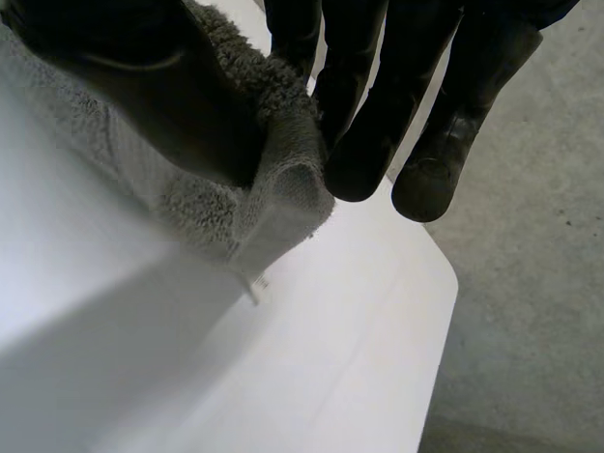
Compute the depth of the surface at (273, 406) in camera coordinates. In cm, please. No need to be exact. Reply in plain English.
The depth of the surface at (273, 406) is 33 cm.
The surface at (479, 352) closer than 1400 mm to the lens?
yes
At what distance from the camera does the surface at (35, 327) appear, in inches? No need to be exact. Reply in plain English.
In this image, the depth of the surface at (35, 327) is roughly 9 in.
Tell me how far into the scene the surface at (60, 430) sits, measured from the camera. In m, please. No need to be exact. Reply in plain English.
From where the picture was taken, the surface at (60, 430) is about 0.22 m away.
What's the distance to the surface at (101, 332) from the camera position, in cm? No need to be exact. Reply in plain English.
From the lens, the surface at (101, 332) is about 26 cm away.
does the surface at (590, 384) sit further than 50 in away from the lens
no
